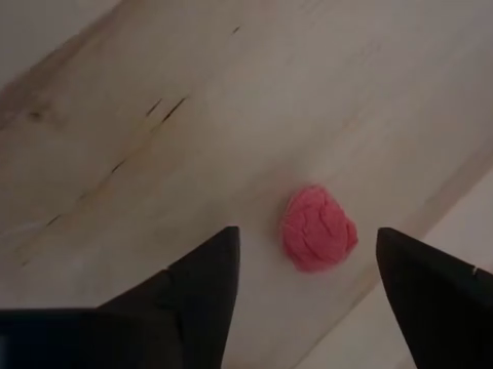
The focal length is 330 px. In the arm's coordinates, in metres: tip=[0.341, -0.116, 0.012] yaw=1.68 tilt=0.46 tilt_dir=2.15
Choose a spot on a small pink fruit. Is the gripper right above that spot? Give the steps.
Small pink fruit: at (318, 228)
Spot straight below the gripper: (292, 235)
Error right in the image: about 0.009 m
Error up in the image: about 0.002 m
Image right, in the arm's axes = (cos(yaw), sin(yaw)) = (cos(1.68), sin(1.68)) = (-0.109, 0.994)
Image up, in the arm's axes = (-sin(yaw), cos(yaw)) = (-0.994, -0.109)
Move = error right * image right + error up * image up = 0.009 * (-0.109, 0.994) + 0.002 * (-0.994, -0.109) = (-0.003, 0.009) m
Target = tip + move = (0.341, -0.116) + (-0.003, 0.009) = (0.338, -0.107) m
Length of the move = sqrt((-0.003)^2 + 0.009^2) = 0.009 m
Lined up (within 0.02 m)? 0.009 < 0.02, so yes
